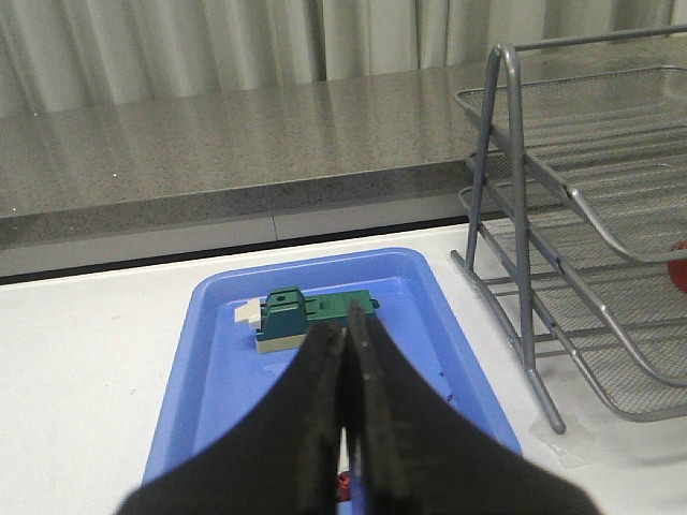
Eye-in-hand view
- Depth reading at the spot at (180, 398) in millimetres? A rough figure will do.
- Roughly 442 mm.
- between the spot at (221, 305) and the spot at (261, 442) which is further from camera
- The spot at (221, 305), it's more distant.
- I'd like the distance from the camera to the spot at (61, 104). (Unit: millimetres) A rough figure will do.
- Maybe 1194 mm.
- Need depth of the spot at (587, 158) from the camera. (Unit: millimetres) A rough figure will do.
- Maybe 478 mm.
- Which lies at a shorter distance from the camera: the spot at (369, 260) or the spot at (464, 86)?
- I'd say the spot at (369, 260).
